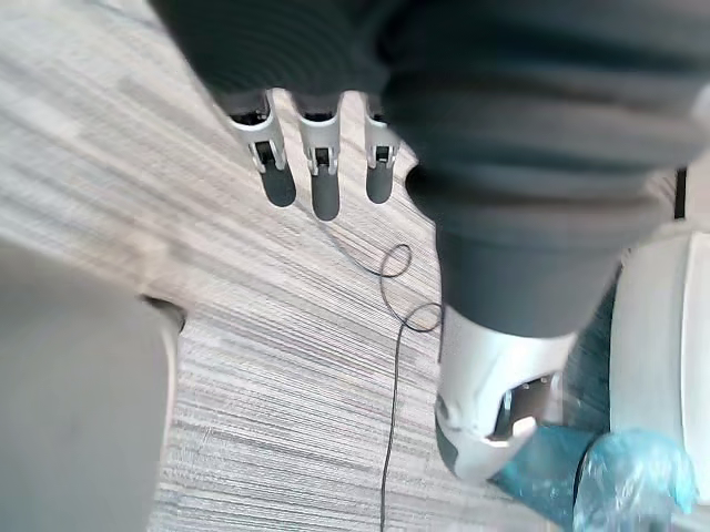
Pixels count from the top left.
Prompt: In this picture, how far from the camera is pixel 37,30?
Options: 143.8cm | 78.8cm | 23.6cm | 43.1cm
Response: 43.1cm

Prompt: Find the depth of pixel 17,133.
Options: 41.8cm | 19.8cm
Response: 41.8cm

Prompt: Report the point-to-point distance between pixel 508,360 and pixel 37,30.
Options: 130.9cm | 68.3cm | 35.6cm
Response: 68.3cm

Prompt: Compared with pixel 465,377, is pixel 435,364 farther from the camera?
Options: Yes | No
Response: Yes

Prompt: Pixel 508,360 vs pixel 304,110, which is nearer the lens?
Options: pixel 508,360 | pixel 304,110
Response: pixel 508,360

Prompt: Depth of pixel 154,136 from the viewer?
Options: 70.2cm | 49.9cm
Response: 49.9cm

